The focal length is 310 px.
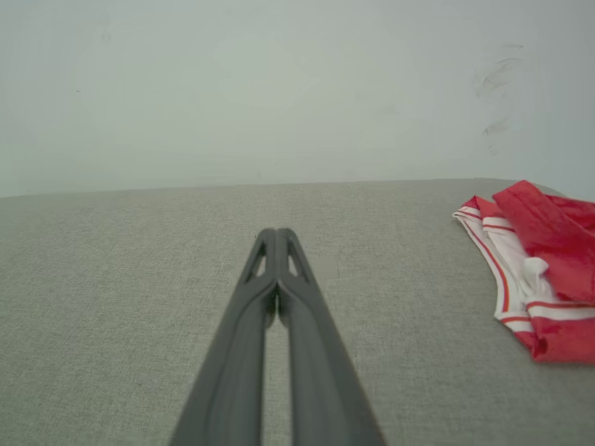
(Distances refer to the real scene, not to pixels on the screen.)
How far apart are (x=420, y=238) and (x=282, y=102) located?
412mm

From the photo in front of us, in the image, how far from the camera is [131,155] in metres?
0.674

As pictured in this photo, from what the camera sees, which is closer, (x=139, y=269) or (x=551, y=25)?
(x=139, y=269)

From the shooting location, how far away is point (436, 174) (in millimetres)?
656

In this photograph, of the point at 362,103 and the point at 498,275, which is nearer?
the point at 498,275

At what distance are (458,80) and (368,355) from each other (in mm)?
554

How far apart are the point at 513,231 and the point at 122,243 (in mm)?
407

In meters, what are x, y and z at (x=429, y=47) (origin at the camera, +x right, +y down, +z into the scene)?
(0.232, -0.310, 0.540)

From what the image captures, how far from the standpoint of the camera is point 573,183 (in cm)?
64.4

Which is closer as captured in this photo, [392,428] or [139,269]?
[392,428]

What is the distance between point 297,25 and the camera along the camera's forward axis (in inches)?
21.02

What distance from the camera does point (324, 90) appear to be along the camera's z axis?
0.586 meters

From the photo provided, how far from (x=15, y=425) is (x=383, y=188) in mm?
440

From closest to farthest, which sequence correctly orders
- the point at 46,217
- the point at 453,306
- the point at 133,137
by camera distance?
the point at 453,306, the point at 46,217, the point at 133,137

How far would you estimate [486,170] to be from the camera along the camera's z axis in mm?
643

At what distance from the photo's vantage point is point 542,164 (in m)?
0.630

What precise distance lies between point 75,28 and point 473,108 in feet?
2.599

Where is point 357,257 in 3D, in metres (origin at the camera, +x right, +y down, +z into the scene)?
(0.056, 0.033, 0.296)

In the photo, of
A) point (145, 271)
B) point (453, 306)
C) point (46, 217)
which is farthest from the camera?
point (46, 217)

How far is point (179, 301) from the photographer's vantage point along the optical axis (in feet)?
0.837

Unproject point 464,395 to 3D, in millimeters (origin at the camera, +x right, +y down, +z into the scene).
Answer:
(102, 106, 191)

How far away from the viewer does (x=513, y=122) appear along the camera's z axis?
0.594m

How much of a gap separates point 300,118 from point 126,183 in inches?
17.84
